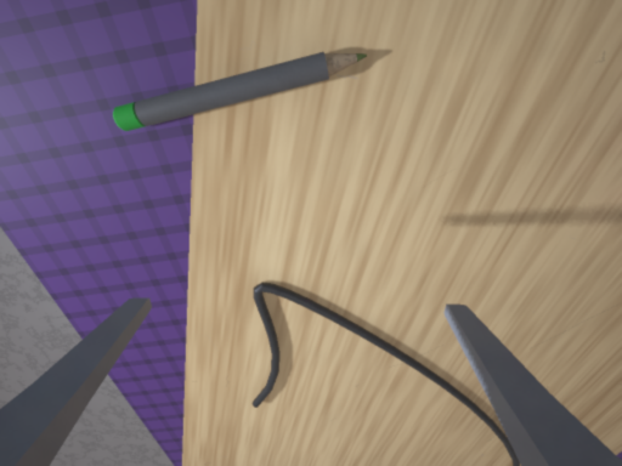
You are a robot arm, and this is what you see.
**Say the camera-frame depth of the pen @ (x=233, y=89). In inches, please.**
4.9

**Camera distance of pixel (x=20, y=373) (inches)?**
53.7

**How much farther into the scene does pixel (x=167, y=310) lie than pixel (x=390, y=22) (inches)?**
2.8

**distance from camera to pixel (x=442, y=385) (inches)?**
8.7

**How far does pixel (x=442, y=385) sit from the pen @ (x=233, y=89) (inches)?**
8.6

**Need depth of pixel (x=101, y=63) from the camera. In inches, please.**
5.1

